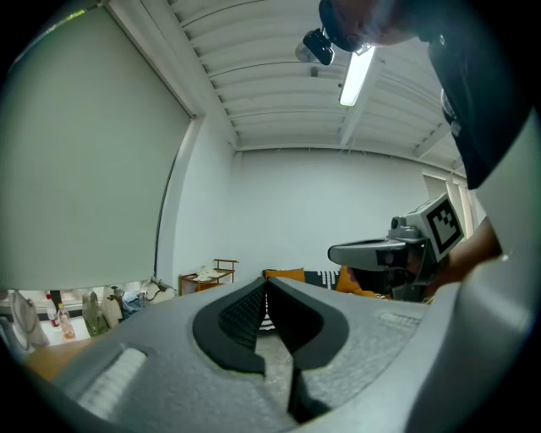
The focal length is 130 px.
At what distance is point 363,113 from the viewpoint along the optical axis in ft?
4.60

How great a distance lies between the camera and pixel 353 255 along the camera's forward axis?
0.457ft

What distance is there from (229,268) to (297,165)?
6.687 feet

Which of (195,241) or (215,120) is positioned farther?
(215,120)

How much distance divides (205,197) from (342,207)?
203.4cm

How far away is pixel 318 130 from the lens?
1.92 meters

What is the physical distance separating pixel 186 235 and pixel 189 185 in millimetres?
525

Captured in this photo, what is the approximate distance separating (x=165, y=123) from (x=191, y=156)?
1.625ft

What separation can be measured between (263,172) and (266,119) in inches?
35.56

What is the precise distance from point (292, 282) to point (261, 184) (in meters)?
2.17

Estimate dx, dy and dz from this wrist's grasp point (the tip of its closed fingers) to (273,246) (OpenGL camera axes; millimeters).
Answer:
(64, -453, -1833)

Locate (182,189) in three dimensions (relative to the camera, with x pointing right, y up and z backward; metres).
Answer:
(-0.857, 0.239, -1.114)

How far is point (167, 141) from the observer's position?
3.470 feet

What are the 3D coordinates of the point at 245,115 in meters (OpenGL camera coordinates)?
(-0.366, 1.556, -1.706)

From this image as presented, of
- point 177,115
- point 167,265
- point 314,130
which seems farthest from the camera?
point 314,130

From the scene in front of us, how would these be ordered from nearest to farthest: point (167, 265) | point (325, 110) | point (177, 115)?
1. point (167, 265)
2. point (177, 115)
3. point (325, 110)

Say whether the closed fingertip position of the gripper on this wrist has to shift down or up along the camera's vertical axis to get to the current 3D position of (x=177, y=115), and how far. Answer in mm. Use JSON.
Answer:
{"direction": "up", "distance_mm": 1222}

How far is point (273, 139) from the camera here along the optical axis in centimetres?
215.4

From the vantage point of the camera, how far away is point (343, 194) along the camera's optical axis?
1.94 m

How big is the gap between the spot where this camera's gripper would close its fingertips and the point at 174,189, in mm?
1441

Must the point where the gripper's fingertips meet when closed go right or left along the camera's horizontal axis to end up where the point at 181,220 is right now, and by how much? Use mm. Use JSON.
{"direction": "left", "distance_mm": 863}

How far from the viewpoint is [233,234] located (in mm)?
2067

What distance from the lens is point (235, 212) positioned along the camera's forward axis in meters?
2.14

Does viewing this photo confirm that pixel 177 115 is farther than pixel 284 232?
No

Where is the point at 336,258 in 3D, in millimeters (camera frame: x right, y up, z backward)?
(92, -61, -158)

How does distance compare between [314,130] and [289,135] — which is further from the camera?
[289,135]

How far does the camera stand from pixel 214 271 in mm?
1283
